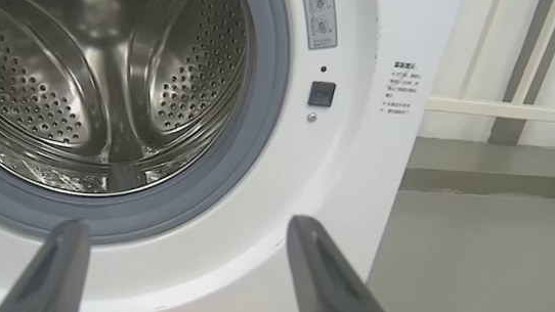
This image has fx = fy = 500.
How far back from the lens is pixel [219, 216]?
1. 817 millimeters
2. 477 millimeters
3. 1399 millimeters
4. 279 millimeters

2. 477 millimeters

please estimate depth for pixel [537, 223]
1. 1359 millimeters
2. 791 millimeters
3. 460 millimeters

1. 1359 millimeters

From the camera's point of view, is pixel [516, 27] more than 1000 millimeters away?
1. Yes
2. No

1. Yes

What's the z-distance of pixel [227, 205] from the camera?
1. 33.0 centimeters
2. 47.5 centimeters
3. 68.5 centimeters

2. 47.5 centimeters

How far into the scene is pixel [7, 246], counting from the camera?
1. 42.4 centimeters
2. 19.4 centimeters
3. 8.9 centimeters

1. 42.4 centimeters

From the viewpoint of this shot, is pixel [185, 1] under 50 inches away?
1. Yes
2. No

1. Yes

